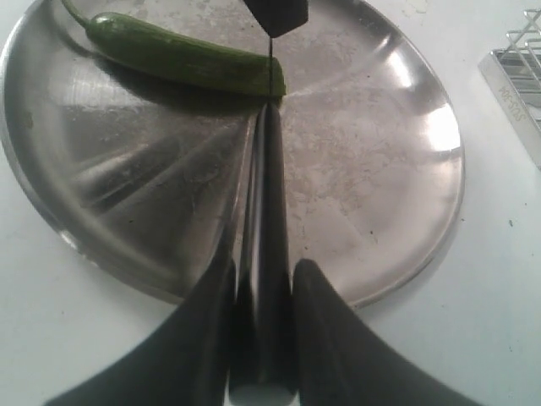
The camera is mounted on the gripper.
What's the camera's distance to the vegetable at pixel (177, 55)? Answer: 22.4 cm.
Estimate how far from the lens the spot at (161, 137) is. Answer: 21.9 cm.
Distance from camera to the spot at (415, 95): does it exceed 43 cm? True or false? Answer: False.
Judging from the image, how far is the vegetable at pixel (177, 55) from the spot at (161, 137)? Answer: 4.5 cm.
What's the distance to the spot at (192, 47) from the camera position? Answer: 22.4 cm.
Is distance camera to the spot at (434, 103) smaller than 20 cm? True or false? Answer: False.
